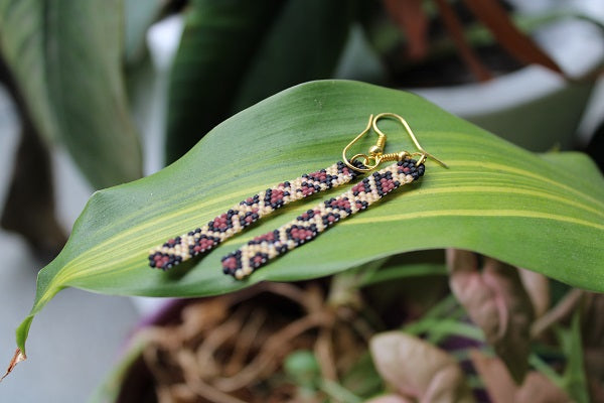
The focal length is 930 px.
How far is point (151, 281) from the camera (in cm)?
18.3
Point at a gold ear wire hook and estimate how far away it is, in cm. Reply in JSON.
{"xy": [410, 135], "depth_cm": 20.9}
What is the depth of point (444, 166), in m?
0.205
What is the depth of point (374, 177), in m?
0.208
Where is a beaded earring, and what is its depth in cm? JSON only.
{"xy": [254, 212], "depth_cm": 19.7}
